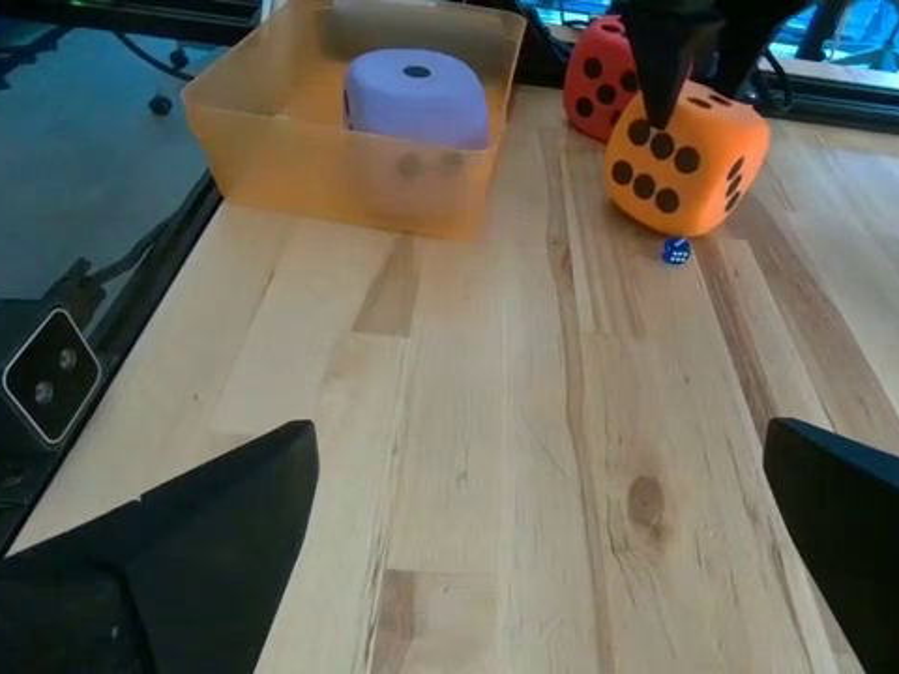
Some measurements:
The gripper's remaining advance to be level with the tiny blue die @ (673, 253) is 29.7 cm.
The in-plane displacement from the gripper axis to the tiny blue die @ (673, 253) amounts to 10.5 cm to the right and 3.5 cm down.
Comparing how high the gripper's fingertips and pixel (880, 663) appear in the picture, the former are higher.
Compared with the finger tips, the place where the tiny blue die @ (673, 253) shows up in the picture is higher.
